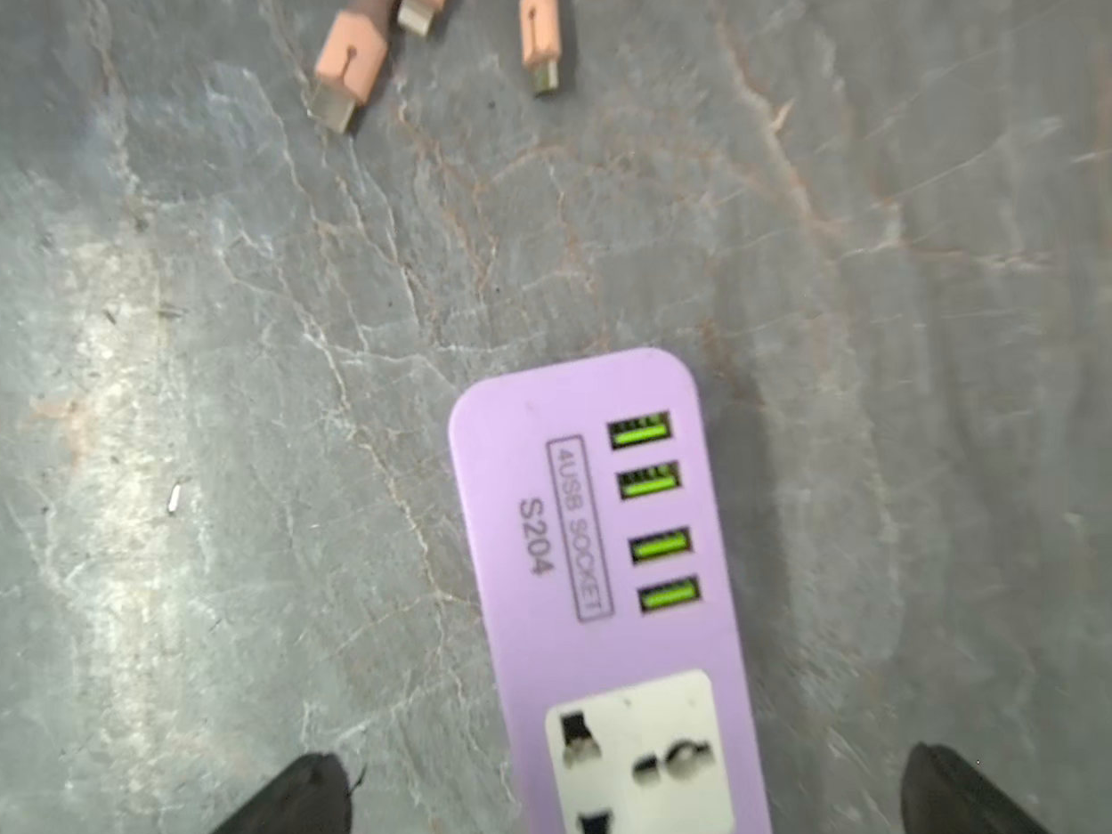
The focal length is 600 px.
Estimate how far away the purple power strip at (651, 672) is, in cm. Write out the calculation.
True size: about 4.8 cm
Endpoints: (501, 699), (740, 657)
Apparent size = sqrt((740 - 501)^2 + (699 - 657)^2) = 243 px
Distance = focal length * true size / apparent size = 600 * 4.8 / 243 = 11.9 cm
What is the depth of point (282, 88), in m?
0.134
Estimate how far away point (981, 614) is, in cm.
16.3
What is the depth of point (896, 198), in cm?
15.5
